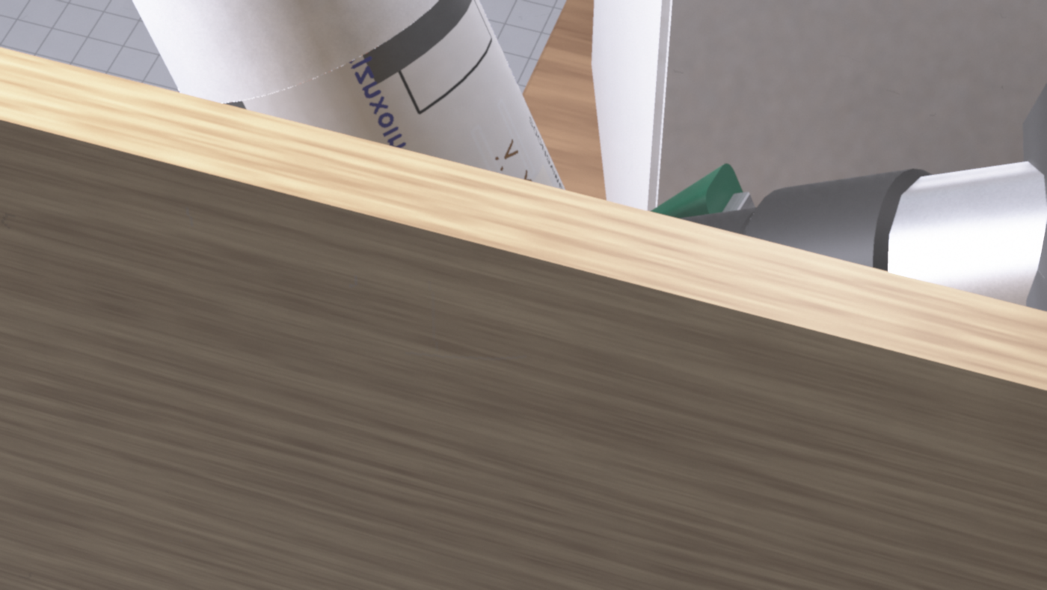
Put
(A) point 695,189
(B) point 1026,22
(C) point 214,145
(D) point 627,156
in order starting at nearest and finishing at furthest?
(C) point 214,145, (A) point 695,189, (B) point 1026,22, (D) point 627,156

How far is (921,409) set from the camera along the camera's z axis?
534 millimetres

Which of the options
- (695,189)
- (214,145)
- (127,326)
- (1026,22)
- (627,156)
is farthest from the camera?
(627,156)

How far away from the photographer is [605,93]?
1.19 m

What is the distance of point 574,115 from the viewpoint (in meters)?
1.24

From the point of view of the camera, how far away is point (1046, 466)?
535 mm

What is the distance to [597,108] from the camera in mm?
1237

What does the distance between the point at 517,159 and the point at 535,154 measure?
0.46 inches

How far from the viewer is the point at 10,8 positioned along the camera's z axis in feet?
8.05

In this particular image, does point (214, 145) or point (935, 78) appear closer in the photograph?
point (214, 145)

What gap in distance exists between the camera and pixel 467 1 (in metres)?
0.73

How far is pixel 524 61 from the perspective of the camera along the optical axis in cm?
241.5

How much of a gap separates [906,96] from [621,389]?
439 mm

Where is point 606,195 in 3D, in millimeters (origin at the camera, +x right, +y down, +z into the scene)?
(38, -46, 1209)

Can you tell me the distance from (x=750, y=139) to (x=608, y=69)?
0.20 m

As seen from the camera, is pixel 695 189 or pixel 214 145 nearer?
pixel 214 145

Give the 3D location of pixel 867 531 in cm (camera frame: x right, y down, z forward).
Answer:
(7.5, 5.1, 57.0)

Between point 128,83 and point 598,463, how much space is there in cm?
13.2

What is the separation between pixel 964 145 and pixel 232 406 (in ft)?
1.49

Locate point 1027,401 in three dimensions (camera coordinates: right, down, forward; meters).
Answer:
(0.100, 0.021, 0.522)

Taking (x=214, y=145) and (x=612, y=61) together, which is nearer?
(x=214, y=145)

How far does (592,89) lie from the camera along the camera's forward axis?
125.4 cm

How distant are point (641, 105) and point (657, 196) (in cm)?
4.1
